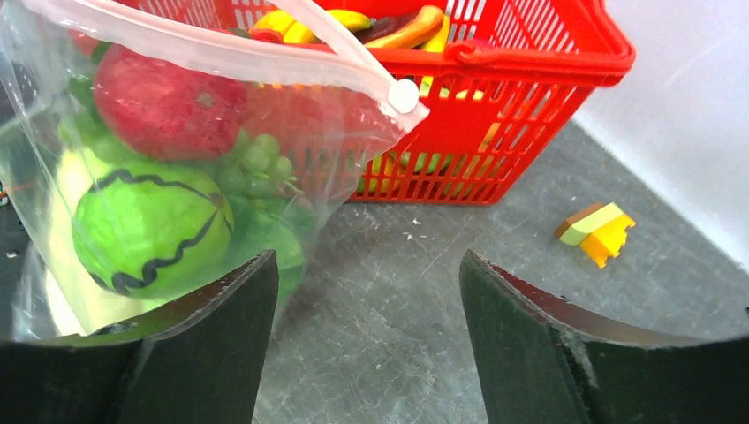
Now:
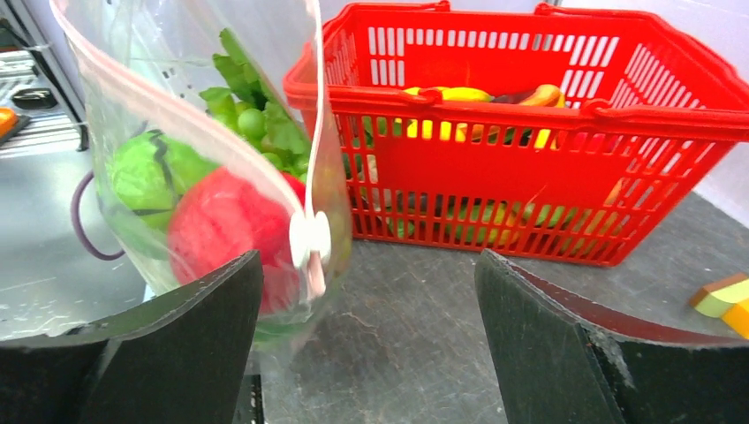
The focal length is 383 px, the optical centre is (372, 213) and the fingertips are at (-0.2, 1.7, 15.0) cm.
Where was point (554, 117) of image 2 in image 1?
[416, 64]
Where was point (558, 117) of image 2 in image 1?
[422, 62]
